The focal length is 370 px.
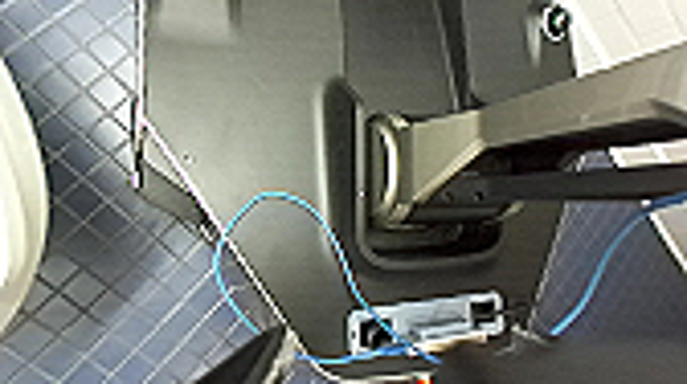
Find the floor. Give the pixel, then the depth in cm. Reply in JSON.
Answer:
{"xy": [92, 263], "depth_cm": 61.5}

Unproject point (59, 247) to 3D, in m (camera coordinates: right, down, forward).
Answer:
(-0.460, 0.074, 0.599)

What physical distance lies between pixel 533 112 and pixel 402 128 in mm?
133

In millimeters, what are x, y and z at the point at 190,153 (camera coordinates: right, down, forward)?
(-153, -50, 376)

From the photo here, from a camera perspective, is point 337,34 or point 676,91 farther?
point 337,34

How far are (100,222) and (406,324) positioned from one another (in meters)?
0.53

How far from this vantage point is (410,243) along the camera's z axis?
0.49 metres

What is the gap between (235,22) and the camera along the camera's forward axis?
413 millimetres

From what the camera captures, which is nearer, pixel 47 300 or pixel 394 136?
pixel 394 136

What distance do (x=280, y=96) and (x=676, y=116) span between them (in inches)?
13.45

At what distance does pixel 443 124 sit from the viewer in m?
0.31

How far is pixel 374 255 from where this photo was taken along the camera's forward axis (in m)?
0.40

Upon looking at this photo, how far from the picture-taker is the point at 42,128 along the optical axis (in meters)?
0.59

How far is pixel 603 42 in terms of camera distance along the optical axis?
853 mm

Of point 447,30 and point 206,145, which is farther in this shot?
point 447,30

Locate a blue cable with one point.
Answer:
(276, 194)

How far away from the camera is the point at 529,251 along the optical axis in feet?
1.67

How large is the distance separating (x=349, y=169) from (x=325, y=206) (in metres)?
0.05

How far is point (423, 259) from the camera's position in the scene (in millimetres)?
425
